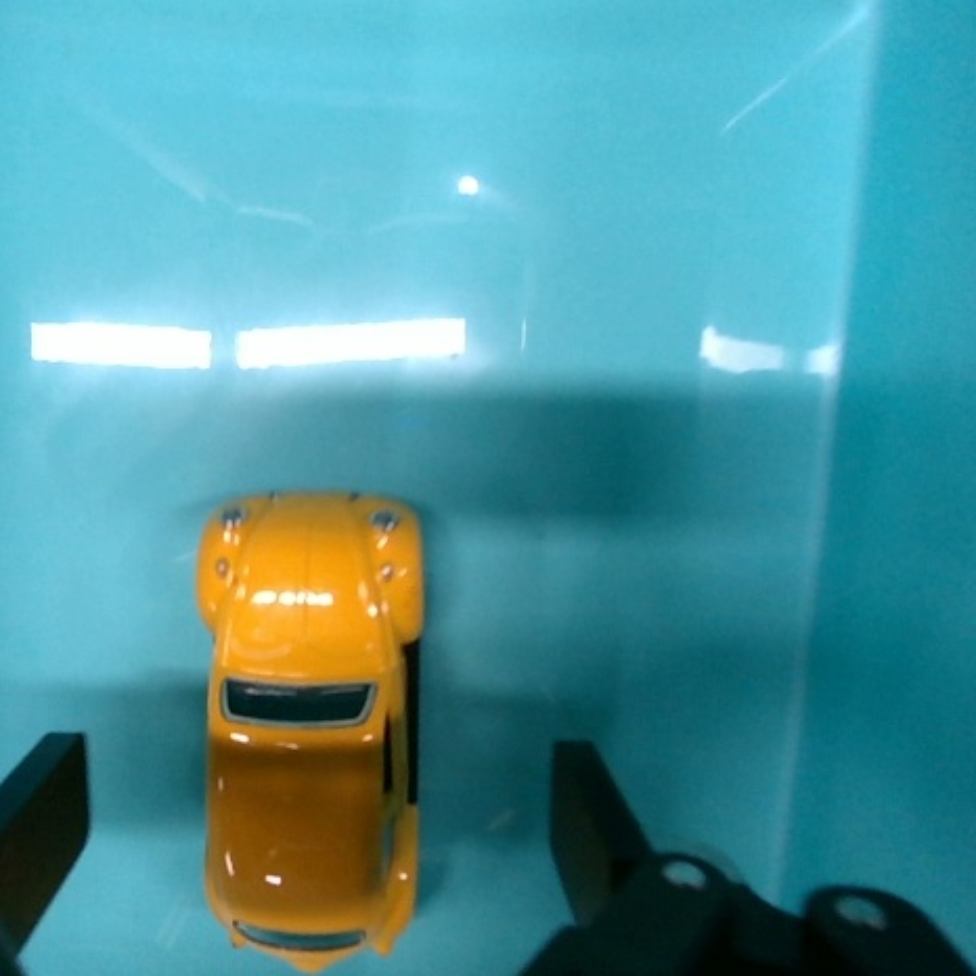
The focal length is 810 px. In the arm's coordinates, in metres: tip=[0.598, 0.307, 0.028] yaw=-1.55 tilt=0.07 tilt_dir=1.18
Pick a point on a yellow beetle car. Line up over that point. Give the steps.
Yellow beetle car: pixel (306, 725)
Where the gripper would land: (322, 789)
Gap right in the picture ≈ -0.002 m
Gap up in the picture ≈ 0.016 m
Picture right, in the arm's axes = (cos(yaw), sin(yaw)) = (cos(-1.55), sin(-1.55)) = (0.021, -1.000)
Picture up, in the arm's axes = (-sin(yaw), cos(yaw)) = (1.000, 0.021)
Move = gap right * picture right + gap up * picture up = -0.002 * (0.021, -1.000) + 0.016 * (1.000, 0.021) = (0.016, 0.002) m
New position = tip + move = (0.598, 0.307) + (0.016, 0.002) = (0.614, 0.309) m
Distance to move = sqrt(0.016^2 + 0.002^2) = 0.016 m
Lined up already (within 0.02 m)? 0.016 < 0.02, so yes
